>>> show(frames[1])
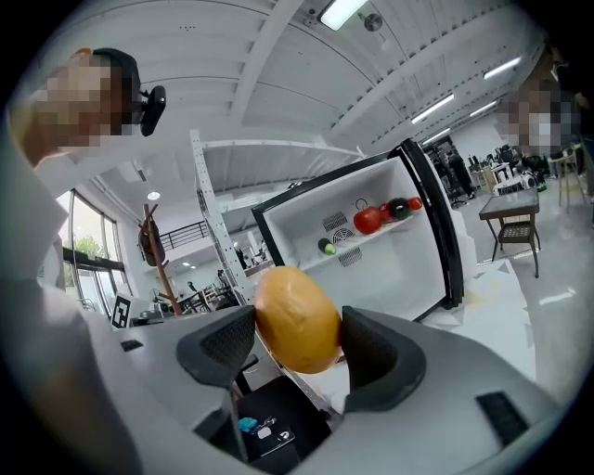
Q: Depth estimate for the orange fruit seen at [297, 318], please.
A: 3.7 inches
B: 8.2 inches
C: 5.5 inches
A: A
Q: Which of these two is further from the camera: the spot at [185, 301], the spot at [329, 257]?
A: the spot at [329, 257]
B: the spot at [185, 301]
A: B
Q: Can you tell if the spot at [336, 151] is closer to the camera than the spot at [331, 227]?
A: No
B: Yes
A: A
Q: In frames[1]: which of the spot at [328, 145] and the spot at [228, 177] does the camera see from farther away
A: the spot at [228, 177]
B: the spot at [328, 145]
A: B
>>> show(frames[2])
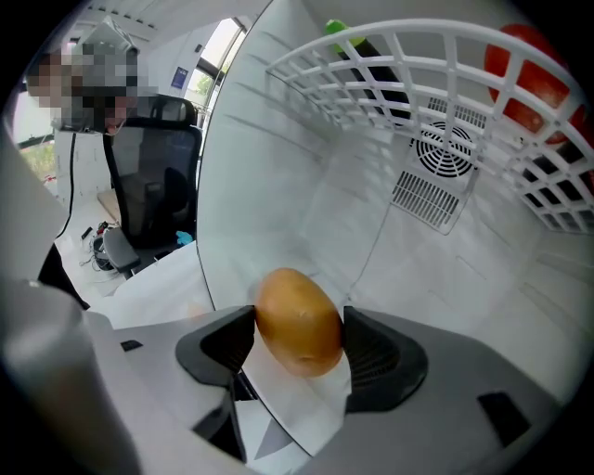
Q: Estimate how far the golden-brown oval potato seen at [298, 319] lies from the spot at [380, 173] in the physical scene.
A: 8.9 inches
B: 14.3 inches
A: A
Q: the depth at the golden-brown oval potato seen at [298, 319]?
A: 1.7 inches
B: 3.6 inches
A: B
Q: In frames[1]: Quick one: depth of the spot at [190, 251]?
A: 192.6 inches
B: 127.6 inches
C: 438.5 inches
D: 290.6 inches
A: A
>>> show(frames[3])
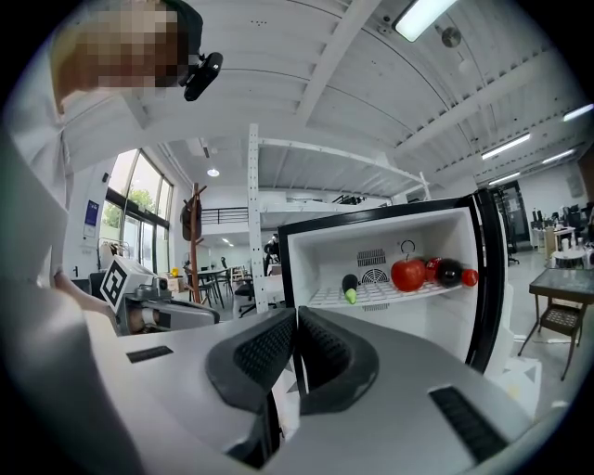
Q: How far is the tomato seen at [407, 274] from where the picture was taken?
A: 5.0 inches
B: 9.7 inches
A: B
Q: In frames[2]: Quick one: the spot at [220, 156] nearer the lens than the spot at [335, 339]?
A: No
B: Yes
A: A
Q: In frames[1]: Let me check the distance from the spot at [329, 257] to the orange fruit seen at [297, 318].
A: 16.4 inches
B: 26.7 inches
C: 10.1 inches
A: C
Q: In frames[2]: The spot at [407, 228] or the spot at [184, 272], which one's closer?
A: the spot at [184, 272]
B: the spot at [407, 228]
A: B
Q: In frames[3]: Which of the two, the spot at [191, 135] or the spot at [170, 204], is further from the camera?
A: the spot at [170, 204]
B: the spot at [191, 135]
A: A
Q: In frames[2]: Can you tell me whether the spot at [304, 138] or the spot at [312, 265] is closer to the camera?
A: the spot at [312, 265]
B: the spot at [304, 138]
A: B
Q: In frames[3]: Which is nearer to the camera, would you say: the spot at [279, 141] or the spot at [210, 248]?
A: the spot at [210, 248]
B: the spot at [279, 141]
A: B
